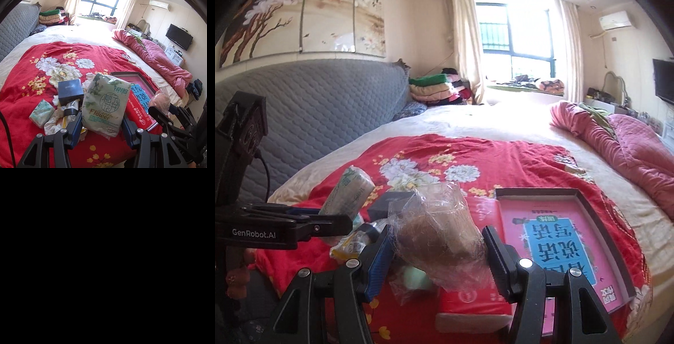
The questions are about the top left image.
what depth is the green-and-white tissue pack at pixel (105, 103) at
Roughly 10.2 centimeters

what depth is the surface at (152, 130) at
Roughly 27.1 centimeters

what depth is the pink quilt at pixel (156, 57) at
Roughly 77.5 centimeters

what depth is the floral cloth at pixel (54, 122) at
Roughly 18.2 centimeters

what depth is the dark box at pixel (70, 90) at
Roughly 23.3 centimeters

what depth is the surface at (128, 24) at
Roughly 268.5 centimeters

